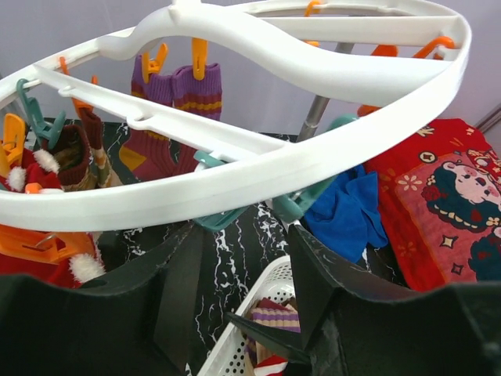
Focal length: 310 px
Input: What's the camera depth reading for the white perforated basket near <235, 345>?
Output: 52.6 centimeters.
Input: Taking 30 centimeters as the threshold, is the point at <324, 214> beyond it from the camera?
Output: Yes.
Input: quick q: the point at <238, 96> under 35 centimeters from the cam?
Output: No.
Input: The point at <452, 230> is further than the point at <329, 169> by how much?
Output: 49.7 centimeters.
